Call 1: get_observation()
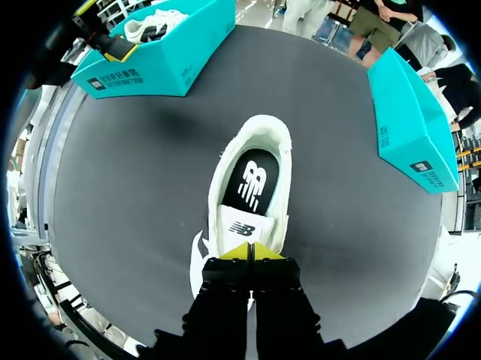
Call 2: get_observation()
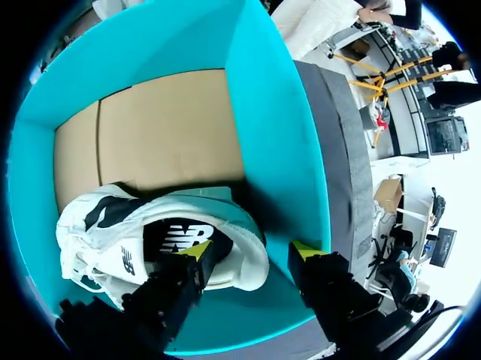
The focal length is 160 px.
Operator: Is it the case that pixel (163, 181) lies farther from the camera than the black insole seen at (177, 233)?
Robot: yes
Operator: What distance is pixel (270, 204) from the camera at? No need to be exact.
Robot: 0.15 m
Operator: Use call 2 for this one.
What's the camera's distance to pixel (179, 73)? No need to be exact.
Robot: 0.17 m
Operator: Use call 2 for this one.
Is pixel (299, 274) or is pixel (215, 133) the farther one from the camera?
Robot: pixel (215, 133)
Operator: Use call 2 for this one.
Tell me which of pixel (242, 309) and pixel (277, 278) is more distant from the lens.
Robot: pixel (277, 278)
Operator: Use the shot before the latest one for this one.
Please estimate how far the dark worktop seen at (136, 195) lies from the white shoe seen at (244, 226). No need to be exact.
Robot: 0.22 m
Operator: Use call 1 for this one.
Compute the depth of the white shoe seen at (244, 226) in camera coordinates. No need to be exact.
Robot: 0.13 m
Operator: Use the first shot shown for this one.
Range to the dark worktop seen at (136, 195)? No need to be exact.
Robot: 0.22 m
